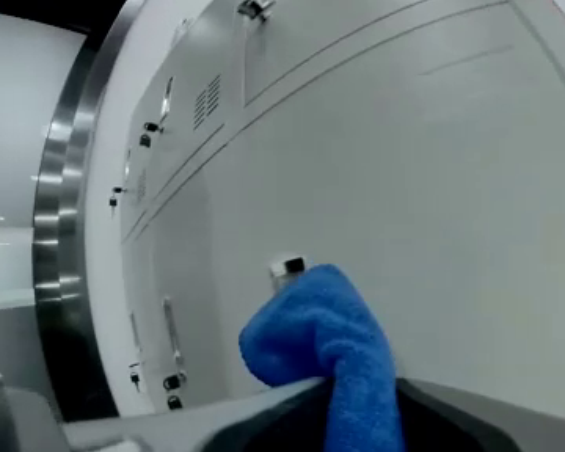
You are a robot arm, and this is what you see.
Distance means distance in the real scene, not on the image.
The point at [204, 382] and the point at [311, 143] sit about 33.8 centimeters from each other.
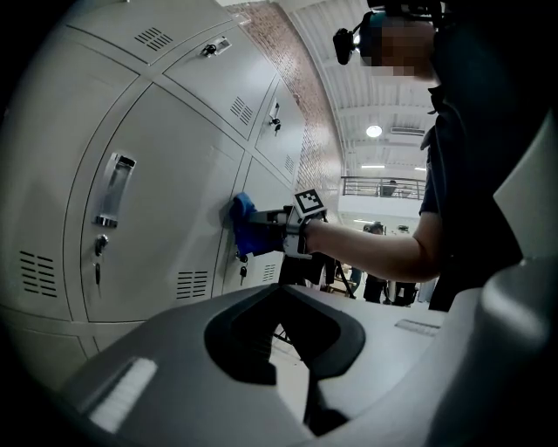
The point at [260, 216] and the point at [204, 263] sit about 16.5 centimeters from each other.
